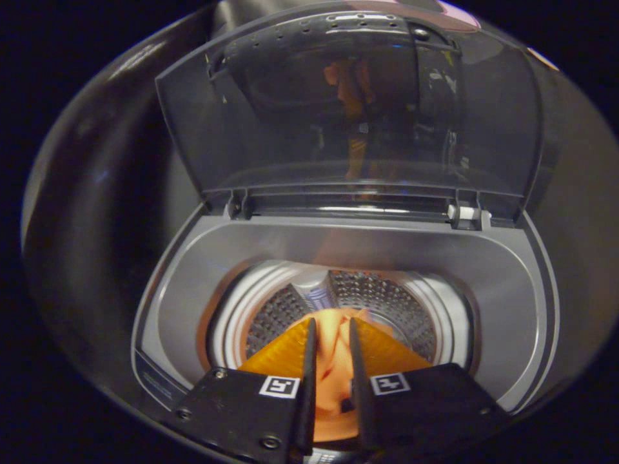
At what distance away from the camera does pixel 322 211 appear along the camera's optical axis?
185 millimetres

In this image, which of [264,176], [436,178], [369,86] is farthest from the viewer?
[264,176]

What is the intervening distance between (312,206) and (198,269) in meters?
0.141

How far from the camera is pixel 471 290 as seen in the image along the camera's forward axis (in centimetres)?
15.2

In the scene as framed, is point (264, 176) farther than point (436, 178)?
Yes

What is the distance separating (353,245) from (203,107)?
0.646 feet

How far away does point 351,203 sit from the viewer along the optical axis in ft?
0.573

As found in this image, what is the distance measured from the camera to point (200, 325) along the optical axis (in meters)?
0.184

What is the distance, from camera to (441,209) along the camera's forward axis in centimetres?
15.0

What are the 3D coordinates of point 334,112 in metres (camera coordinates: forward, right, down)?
(0.126, 0.014, -0.097)

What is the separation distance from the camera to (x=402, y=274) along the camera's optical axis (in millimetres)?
186

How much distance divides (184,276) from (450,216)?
25.7 cm

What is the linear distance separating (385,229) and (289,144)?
0.355 feet

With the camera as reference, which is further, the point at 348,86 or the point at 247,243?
the point at 247,243

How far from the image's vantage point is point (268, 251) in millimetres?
217

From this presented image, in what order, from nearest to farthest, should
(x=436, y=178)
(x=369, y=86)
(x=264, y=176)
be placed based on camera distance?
(x=369, y=86) < (x=436, y=178) < (x=264, y=176)

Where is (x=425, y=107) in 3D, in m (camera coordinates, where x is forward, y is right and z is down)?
(0.103, 0.075, -0.100)

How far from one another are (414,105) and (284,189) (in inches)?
5.28

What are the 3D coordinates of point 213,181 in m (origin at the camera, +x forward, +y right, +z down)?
(0.199, -0.102, -0.060)

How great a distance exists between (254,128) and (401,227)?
148 mm

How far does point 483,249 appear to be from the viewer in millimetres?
130

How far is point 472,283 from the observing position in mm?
149

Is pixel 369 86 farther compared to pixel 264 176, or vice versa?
pixel 264 176
